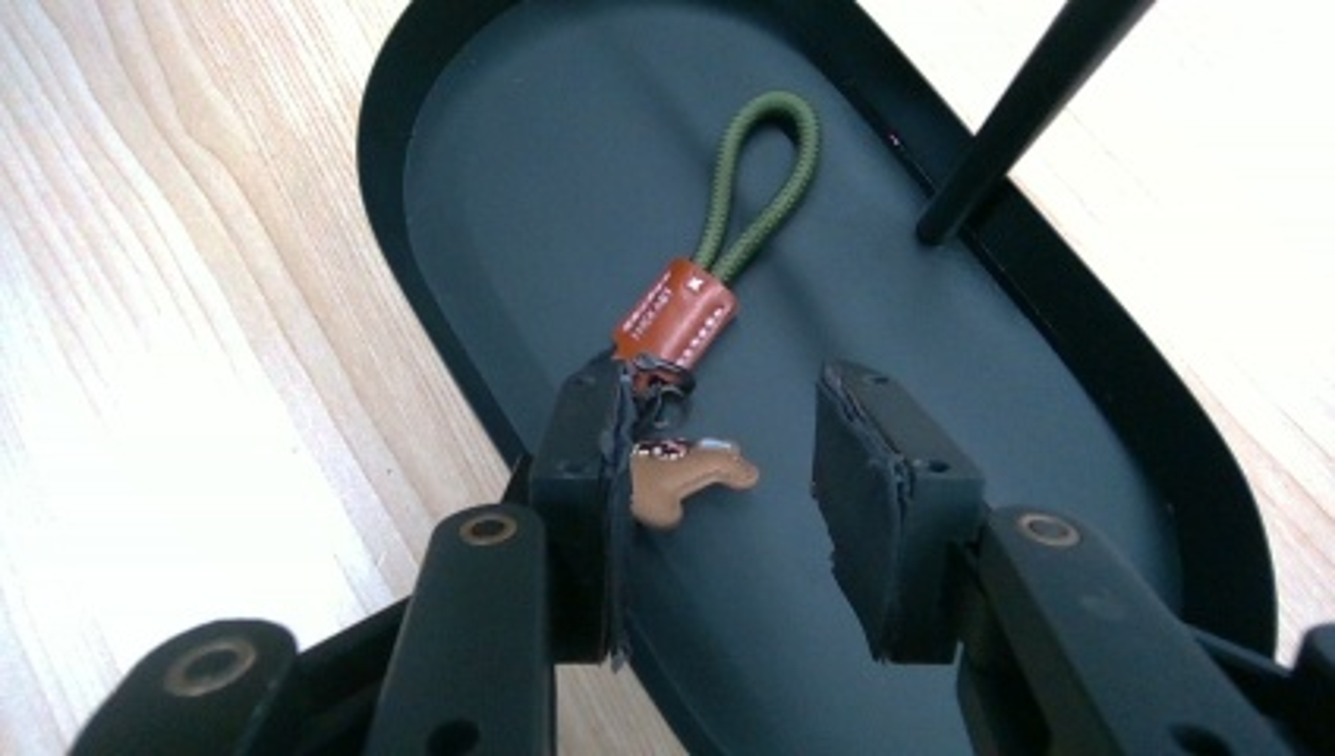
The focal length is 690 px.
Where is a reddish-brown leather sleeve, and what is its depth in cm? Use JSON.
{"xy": [675, 313], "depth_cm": 20.0}
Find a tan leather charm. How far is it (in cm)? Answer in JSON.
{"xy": [687, 477], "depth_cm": 19.1}
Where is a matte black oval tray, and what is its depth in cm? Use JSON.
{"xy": [1009, 395], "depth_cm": 19.9}
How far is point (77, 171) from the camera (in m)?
0.24
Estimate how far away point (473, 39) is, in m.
0.23
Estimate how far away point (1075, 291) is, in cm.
18.2
